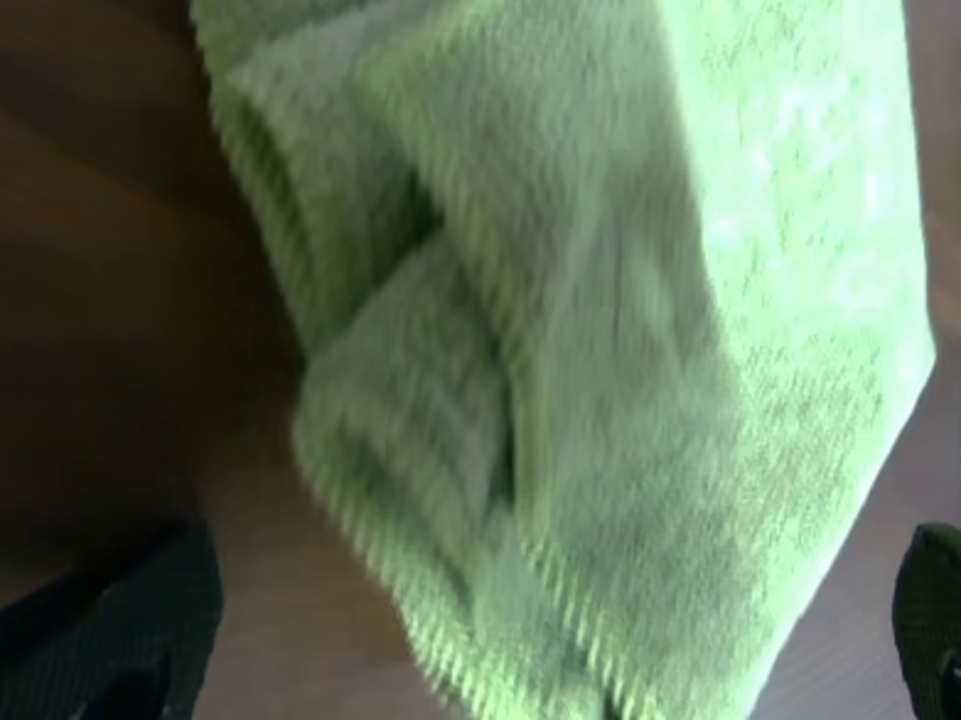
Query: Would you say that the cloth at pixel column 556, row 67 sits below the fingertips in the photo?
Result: no
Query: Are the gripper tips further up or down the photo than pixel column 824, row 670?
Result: up
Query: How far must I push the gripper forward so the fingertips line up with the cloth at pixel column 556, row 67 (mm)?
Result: 22
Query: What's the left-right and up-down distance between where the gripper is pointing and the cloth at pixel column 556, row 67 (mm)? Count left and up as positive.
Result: (-2, 54)
